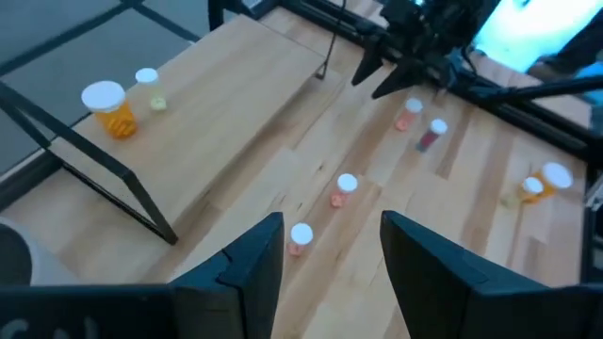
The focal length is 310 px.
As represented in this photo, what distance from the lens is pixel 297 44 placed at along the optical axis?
571 millimetres

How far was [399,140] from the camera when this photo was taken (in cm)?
54.7

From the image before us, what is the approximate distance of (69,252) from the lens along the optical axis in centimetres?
37.2

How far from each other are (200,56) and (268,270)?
1.700 ft

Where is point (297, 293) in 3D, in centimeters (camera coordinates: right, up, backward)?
(-0.9, -15.5, -39.0)

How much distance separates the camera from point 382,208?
0.47 metres

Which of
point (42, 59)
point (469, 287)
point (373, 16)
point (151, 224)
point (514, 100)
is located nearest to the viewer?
point (469, 287)

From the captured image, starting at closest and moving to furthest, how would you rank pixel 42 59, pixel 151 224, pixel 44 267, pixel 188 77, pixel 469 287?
pixel 469 287 → pixel 44 267 → pixel 151 224 → pixel 188 77 → pixel 42 59

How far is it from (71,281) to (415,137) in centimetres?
53.4

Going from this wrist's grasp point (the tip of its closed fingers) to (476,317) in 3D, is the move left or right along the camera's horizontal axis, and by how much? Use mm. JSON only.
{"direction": "right", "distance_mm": 22}

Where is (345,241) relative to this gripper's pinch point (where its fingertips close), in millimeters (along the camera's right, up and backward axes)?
(48, -79, -326)

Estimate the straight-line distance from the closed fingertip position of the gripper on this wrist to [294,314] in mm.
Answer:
311

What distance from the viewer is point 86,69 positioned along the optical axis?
5.227ft

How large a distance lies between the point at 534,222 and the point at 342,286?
1.154 feet

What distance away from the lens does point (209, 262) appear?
6.8 centimetres

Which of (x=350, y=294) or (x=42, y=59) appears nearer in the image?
(x=350, y=294)

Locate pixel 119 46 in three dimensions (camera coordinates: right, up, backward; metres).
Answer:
(-1.052, 0.714, -1.713)

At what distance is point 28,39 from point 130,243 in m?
1.96

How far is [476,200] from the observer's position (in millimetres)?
506

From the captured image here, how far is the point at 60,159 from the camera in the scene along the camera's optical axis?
39.2 cm

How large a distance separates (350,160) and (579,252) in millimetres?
393

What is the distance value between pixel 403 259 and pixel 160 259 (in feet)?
1.23

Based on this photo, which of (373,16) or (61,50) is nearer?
(373,16)

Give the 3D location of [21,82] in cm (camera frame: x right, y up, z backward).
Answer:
(-139.9, 44.5, -149.2)

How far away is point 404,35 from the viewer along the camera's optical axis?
1.508 feet

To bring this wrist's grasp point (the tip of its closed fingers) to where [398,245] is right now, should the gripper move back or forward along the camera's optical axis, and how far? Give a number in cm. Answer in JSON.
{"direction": "back", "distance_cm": 2.0}

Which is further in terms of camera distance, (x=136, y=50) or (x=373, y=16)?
(x=136, y=50)
